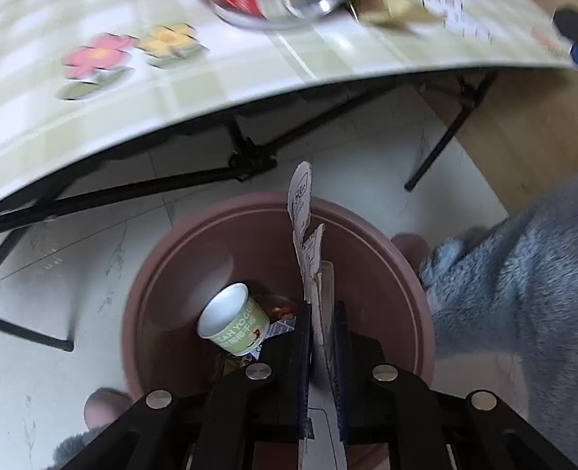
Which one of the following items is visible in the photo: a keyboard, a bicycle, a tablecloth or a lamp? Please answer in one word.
Tablecloth

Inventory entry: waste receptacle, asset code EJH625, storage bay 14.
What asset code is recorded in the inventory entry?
EJH625

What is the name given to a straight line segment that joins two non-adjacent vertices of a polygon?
Such a line segment is called a diagonal.

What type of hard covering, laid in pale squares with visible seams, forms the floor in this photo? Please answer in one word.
Tile

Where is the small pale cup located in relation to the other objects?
Inside the round brown bin

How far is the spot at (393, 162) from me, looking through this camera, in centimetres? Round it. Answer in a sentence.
It's about 76 centimeters away.

